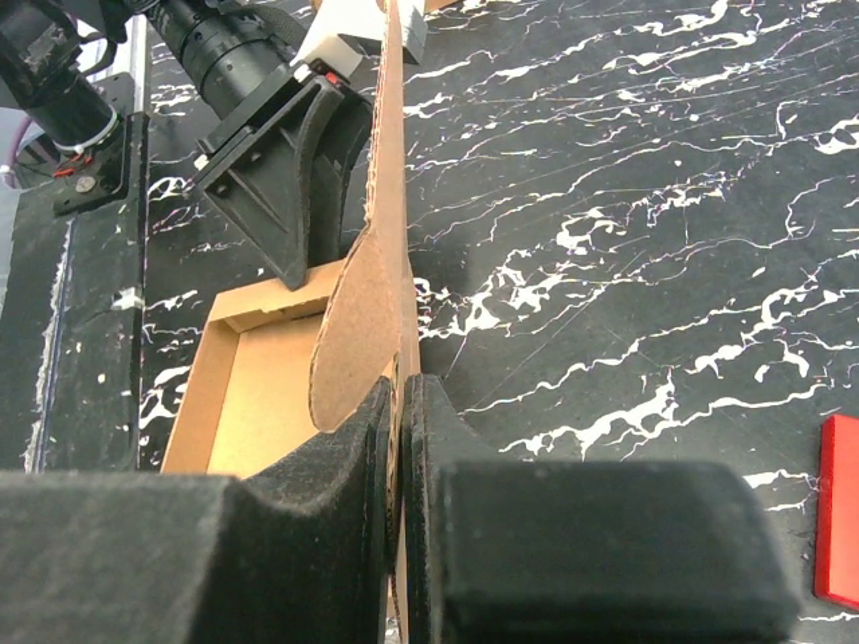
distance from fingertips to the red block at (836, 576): 0.222 m
